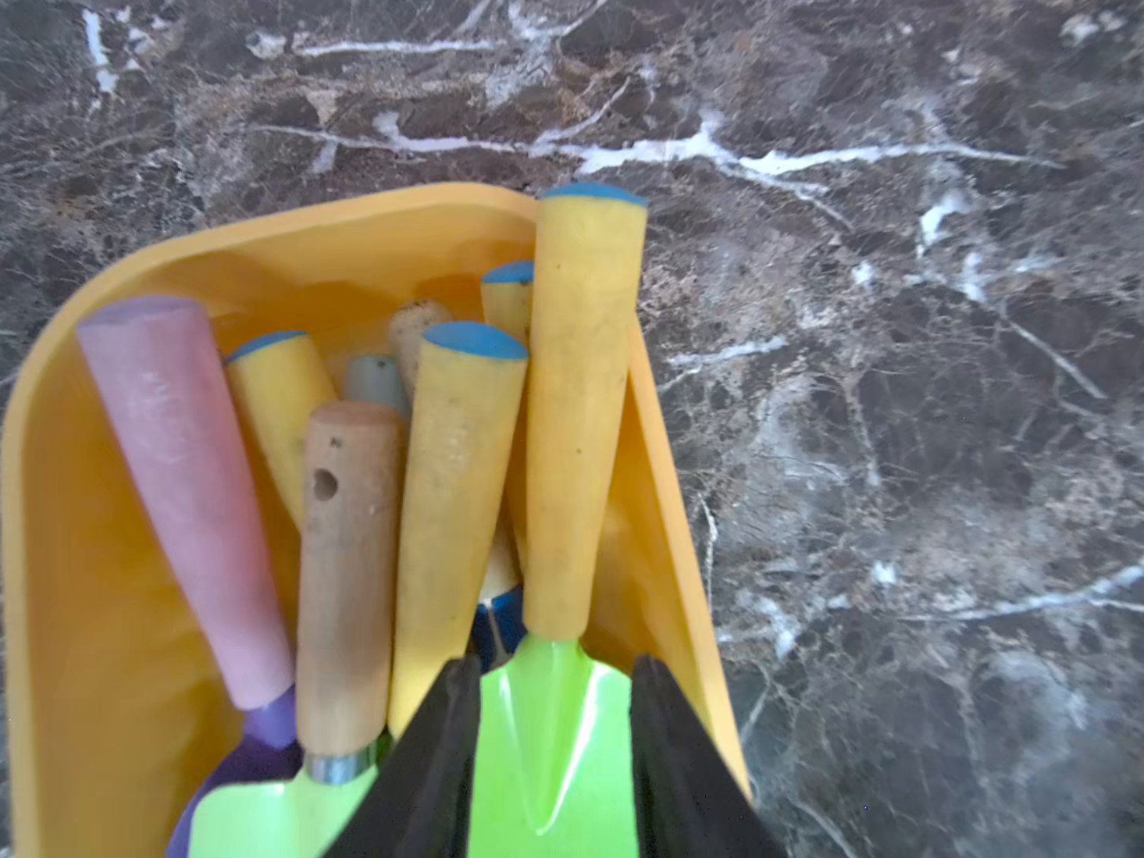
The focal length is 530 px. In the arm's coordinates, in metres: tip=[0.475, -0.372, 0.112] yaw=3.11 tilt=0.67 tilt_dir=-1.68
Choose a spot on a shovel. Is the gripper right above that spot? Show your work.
Shovel: at (271, 819)
Going straight down, the gripper lands at: (545, 639)
Offset right in the picture ≈ -0.071 m
Offset up in the picture ≈ -0.043 m
Picture right, in the arm's axes = (cos(yaw), sin(yaw)) = (cos(3.11), sin(3.11)) = (-1.000, 0.032)
Picture up, in the arm's axes = (-sin(yaw), cos(yaw)) = (-0.032, -1.000)
Move = offset right · picture right + offset up · picture up = -0.071 · (-1.000, 0.032) + (-0.043) · (-0.032, -1.000) = (0.072, 0.041) m
Goal = tip + move = (0.475, -0.372) + (0.072, 0.041) = (0.547, -0.331) m
Length of the move = √(0.072² + 0.041²) = 0.083 m
Lined up (within 0.02 m)? 0.083 ≥ 0.02, so no
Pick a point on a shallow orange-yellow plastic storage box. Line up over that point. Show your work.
Shallow orange-yellow plastic storage box: at (120, 712)
Going straight down, the gripper lands at: (545, 639)
Offset right in the picture ≈ -0.119 m
Offset up in the picture ≈ -0.023 m
Picture right, in the arm's axes = (cos(yaw), sin(yaw)) = (cos(3.11), sin(3.11)) = (-1.000, 0.032)
Picture up, in the arm's axes = (-sin(yaw), cos(yaw)) = (-0.032, -1.000)
Move = offset right · picture right + offset up · picture up = -0.119 · (-1.000, 0.032) + (-0.023) · (-0.032, -1.000) = (0.120, 0.019) m
Goal = tip + move = (0.475, -0.372) + (0.120, 0.019) = (0.595, -0.353) m
Length of the move = √(0.120² + 0.019²) = 0.121 m
Already lined up (within 0.02 m)? 0.121 ≥ 0.02, so no
